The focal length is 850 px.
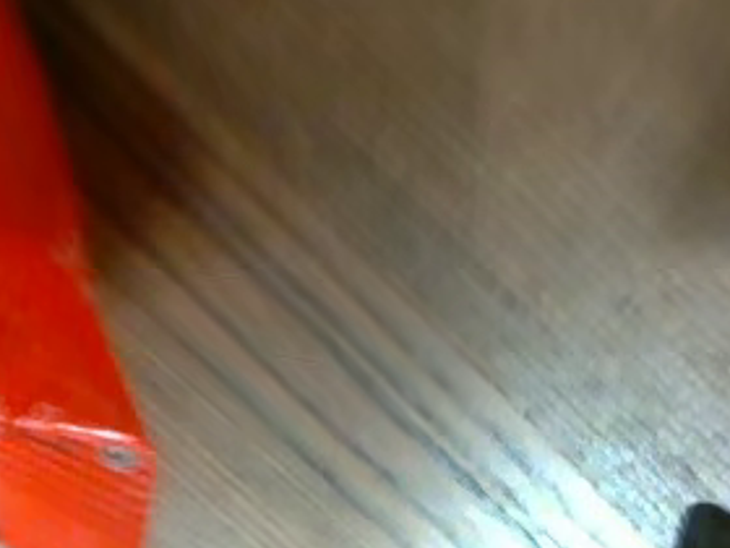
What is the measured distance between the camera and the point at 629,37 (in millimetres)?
106

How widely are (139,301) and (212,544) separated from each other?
52 mm

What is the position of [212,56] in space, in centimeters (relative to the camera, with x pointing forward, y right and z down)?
(12.0, -2.2, -3.2)

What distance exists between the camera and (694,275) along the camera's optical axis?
117mm

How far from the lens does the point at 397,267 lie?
0.128m

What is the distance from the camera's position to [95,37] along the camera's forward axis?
0.124 m

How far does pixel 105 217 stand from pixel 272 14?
1.80 inches

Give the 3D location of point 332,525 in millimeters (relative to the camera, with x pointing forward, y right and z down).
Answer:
(154, -6, 45)

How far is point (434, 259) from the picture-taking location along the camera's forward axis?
126mm

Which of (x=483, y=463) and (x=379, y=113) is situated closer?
(x=379, y=113)

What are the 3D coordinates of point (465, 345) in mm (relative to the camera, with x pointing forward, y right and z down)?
(131, 15, 11)

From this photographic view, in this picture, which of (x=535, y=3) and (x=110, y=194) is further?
(x=110, y=194)

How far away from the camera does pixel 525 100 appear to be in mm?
112

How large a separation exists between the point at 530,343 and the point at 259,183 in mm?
47

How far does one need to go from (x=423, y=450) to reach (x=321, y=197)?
46 millimetres

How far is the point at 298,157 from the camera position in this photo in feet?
0.406

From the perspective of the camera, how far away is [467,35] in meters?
0.110

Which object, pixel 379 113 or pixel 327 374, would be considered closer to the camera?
pixel 379 113

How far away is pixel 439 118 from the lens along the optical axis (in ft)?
0.381

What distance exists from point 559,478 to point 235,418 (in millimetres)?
55

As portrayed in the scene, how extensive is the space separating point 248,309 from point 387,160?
0.116 ft
